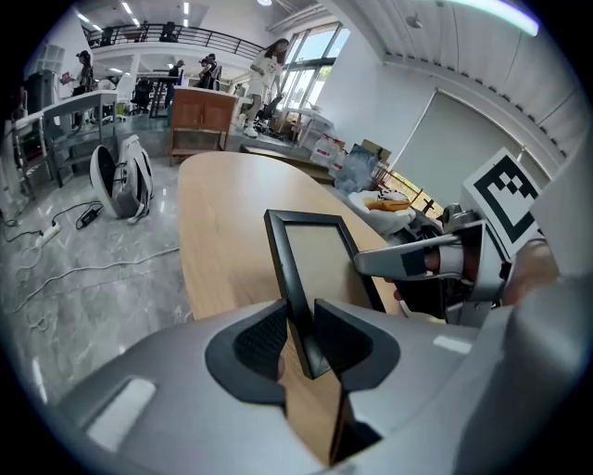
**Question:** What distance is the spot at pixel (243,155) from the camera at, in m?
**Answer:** 0.53 meters or so.

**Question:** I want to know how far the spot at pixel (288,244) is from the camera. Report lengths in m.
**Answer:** It's about 0.12 meters away.

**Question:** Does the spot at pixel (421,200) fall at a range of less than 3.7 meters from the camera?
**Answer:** yes

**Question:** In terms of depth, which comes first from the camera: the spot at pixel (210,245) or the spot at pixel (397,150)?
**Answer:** The nearer one is the spot at pixel (210,245).

